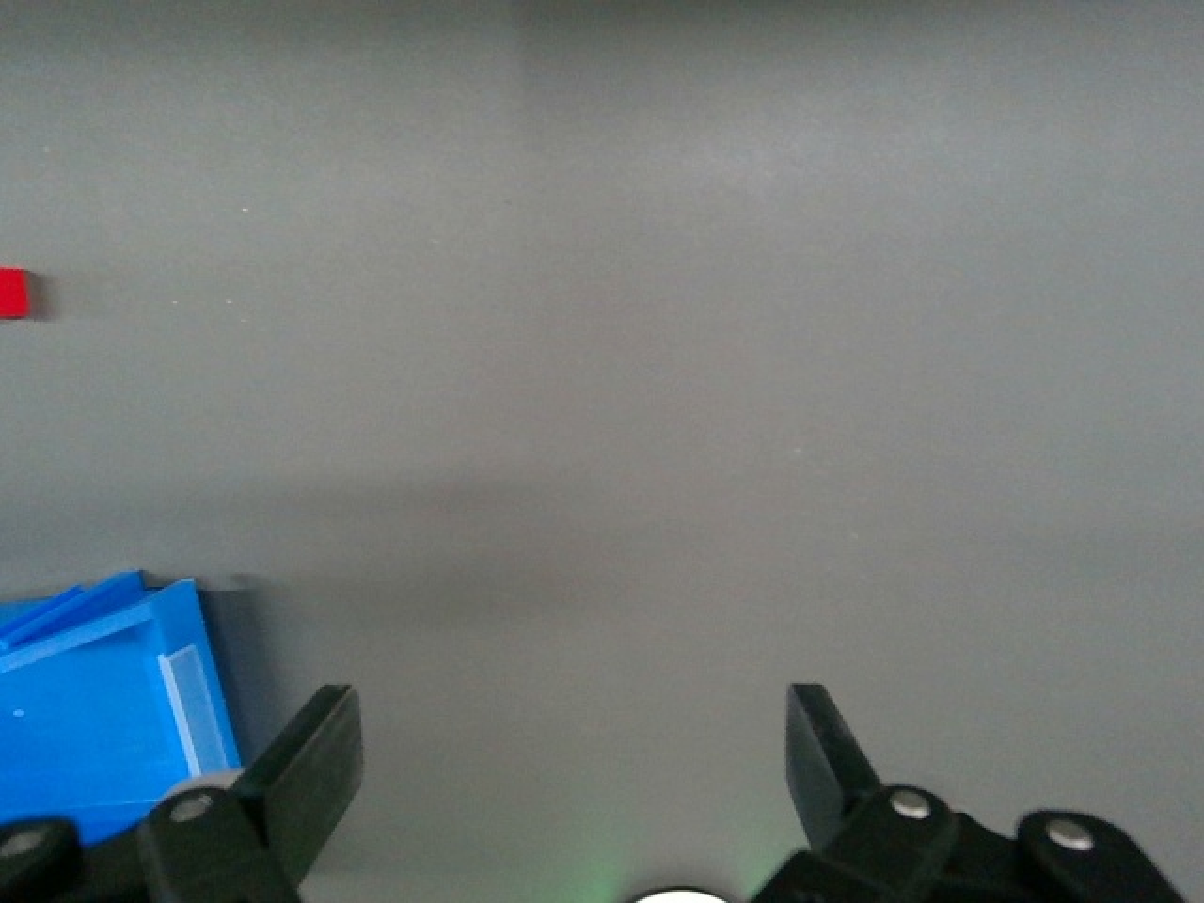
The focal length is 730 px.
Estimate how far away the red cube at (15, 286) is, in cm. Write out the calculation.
True size ~ 3.5 cm
Edges: (15, 269), (15, 316)
Size in pixels = 316 - 269 = 47 px
Depth = focal length * true size / size in pixels = 730 * 3.5 / 47 = 54.4 cm
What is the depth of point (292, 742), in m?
0.125
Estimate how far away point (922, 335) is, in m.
0.545
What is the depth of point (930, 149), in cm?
51.1
